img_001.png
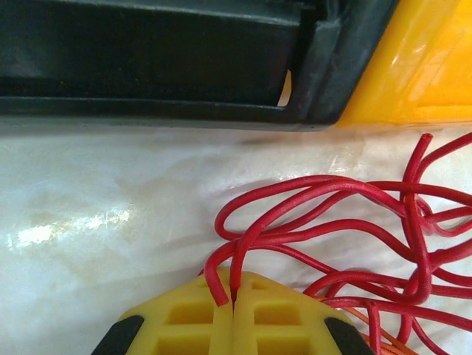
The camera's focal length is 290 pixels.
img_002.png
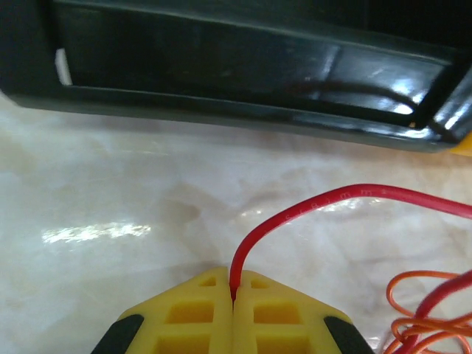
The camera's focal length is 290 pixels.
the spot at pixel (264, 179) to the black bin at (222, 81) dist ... 4.5 cm
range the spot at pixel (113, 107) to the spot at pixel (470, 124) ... 9.2 cm
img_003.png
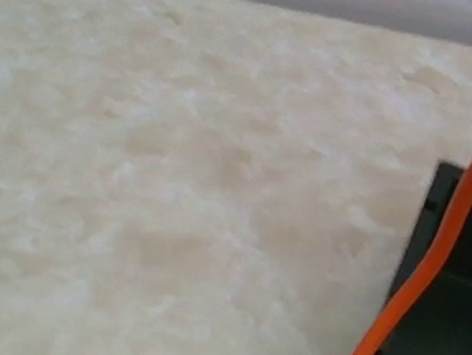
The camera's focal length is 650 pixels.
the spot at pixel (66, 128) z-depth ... 45.7 cm
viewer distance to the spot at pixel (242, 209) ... 41.2 cm
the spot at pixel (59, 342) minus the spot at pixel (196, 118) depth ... -11.9 cm
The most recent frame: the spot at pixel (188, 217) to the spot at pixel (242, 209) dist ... 3.4 cm
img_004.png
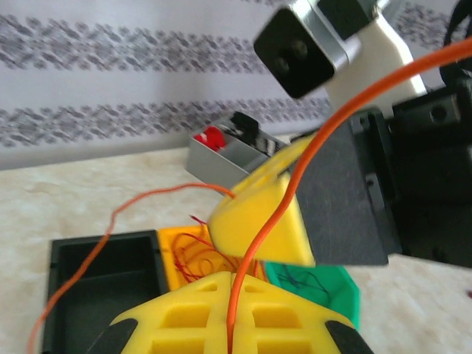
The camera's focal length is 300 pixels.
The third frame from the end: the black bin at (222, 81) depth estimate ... 6.8 cm
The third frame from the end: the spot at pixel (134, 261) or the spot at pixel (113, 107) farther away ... The spot at pixel (134, 261)
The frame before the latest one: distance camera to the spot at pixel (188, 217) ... 40.7 cm
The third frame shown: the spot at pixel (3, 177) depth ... 42.6 cm
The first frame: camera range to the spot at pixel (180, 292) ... 7.5 cm
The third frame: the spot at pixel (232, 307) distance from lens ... 36.4 cm
